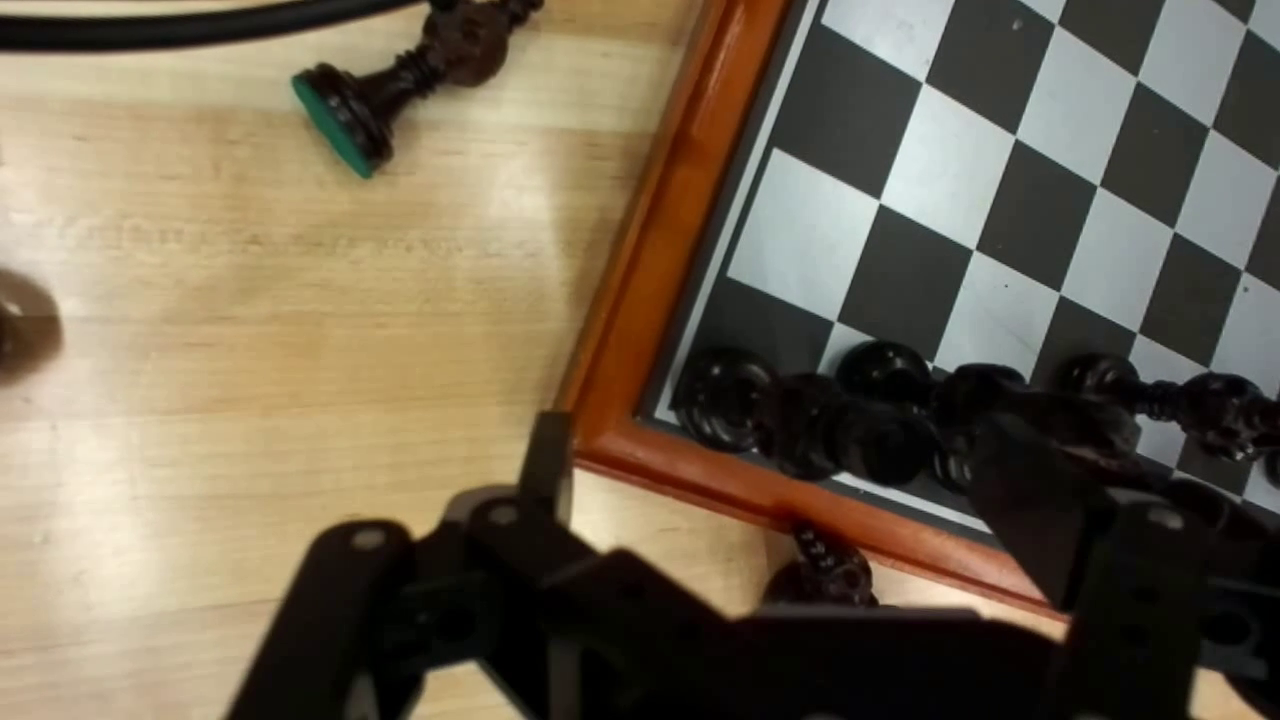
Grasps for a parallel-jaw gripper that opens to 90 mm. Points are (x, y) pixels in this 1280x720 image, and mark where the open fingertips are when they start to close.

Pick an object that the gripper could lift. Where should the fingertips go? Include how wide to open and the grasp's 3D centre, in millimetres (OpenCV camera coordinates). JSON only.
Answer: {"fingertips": [[700, 503], [897, 352]], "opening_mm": 67, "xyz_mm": [41, 17, 189]}

